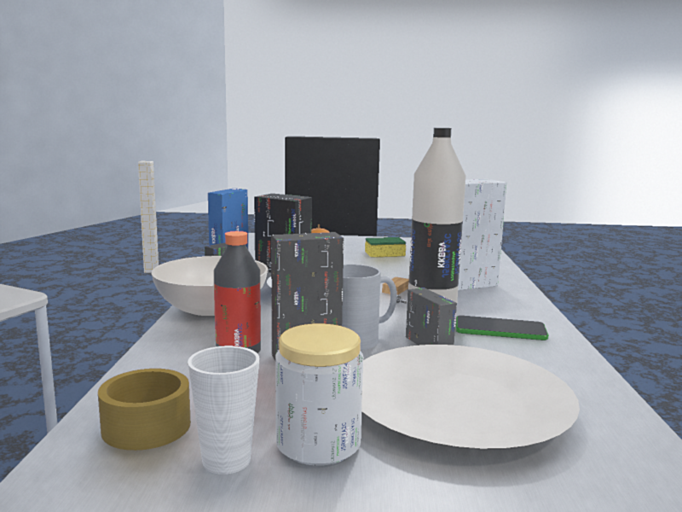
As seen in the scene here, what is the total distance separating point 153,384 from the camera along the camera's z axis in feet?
2.289

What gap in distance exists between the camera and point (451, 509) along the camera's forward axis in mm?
542

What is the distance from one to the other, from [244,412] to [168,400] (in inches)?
3.93

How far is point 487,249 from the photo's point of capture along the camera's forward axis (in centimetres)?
120.0

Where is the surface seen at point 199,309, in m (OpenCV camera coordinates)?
(-0.227, 0.085, 0.984)

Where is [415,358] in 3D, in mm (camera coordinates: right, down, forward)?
(101, 139, 831)

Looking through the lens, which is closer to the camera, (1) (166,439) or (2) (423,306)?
(1) (166,439)

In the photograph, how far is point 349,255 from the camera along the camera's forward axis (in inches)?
57.22

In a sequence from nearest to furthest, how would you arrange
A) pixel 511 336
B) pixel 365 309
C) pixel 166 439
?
pixel 166 439
pixel 365 309
pixel 511 336

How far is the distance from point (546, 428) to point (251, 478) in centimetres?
31.3

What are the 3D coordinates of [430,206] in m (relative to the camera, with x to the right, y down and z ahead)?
(0.149, -0.083, 1.026)

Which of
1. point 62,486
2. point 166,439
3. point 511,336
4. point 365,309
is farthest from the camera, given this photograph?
point 511,336

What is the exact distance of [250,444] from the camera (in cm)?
59.8

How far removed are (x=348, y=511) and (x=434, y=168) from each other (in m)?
0.623

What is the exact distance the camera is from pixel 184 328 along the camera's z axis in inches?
37.79

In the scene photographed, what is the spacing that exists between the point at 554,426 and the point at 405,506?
0.207 metres

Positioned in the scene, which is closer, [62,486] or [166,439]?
[62,486]

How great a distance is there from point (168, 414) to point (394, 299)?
41.6 centimetres

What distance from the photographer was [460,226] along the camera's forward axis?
3.447 feet

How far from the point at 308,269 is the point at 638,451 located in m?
0.435

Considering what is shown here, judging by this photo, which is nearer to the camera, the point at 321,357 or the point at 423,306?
the point at 321,357

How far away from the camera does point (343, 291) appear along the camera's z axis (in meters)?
0.871

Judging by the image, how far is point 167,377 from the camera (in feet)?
2.271
